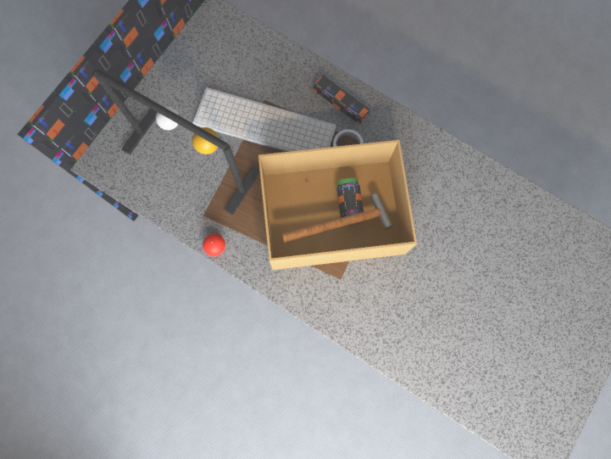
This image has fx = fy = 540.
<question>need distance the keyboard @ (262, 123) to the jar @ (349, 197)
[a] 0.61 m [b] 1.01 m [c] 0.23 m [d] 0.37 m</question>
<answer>[d] 0.37 m</answer>
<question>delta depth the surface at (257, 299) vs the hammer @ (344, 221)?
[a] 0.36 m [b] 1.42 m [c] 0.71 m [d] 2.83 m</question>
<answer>[c] 0.71 m</answer>
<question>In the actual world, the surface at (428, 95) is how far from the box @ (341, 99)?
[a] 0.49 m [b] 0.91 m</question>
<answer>[b] 0.91 m</answer>
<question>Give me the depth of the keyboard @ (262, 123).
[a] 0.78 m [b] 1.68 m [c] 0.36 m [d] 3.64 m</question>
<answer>[b] 1.68 m</answer>
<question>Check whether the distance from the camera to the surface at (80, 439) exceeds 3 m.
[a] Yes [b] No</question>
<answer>[b] No</answer>
